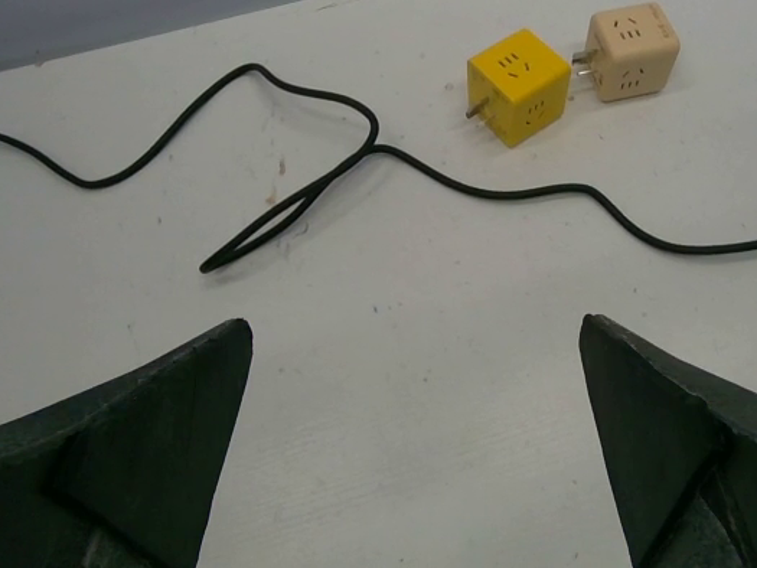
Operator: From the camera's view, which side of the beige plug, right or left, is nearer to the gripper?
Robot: left
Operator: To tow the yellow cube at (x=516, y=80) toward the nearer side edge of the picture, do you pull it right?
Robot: yes
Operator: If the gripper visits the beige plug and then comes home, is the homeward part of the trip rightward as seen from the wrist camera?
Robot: no
